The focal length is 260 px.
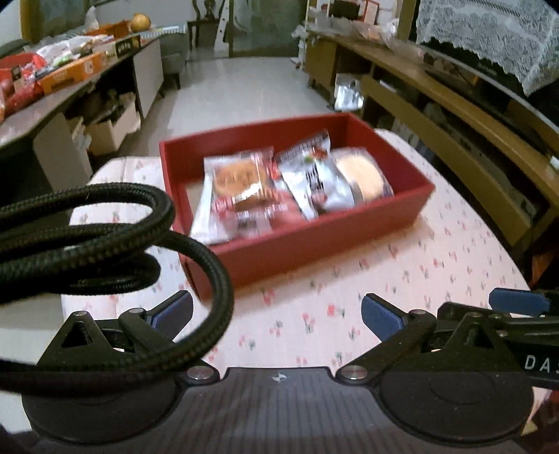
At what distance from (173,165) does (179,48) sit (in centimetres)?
138.4

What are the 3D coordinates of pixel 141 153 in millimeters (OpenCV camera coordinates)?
(-533, -318, 878)

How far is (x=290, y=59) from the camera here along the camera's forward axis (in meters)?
2.06

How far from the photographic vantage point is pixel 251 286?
24.8 centimetres

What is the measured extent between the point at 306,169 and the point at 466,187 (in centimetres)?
42.1

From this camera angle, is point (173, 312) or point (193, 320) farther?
point (193, 320)

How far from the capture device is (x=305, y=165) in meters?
0.28

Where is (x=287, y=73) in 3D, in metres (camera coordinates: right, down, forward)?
(0.062, -1.210, 1.688)

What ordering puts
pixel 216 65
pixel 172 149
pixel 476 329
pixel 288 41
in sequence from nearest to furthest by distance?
1. pixel 476 329
2. pixel 172 149
3. pixel 216 65
4. pixel 288 41

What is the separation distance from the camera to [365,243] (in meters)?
0.29

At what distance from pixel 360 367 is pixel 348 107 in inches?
40.56

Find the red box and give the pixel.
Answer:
(304,241)

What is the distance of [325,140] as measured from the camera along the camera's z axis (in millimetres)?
265

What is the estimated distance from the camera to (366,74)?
1059mm

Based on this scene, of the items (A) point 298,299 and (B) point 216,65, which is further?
(B) point 216,65

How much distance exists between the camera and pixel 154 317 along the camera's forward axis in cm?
9.4

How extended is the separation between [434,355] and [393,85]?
32.41 inches

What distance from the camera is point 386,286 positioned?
259 millimetres
